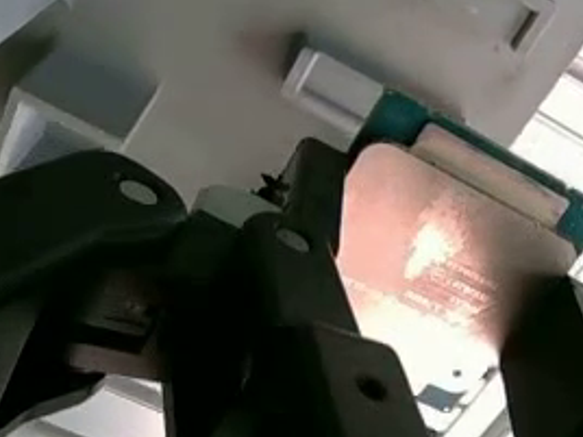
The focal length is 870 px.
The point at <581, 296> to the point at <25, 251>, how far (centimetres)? Roughly 9.2 centimetres
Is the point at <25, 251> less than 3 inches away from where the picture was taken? No
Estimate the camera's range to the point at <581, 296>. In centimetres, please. Roughly 14.2 centimetres
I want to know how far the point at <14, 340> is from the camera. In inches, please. Roughly 3.7 inches
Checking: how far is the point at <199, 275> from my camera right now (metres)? Roughly 0.111 metres
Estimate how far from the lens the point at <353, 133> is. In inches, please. Roughly 10.8 inches
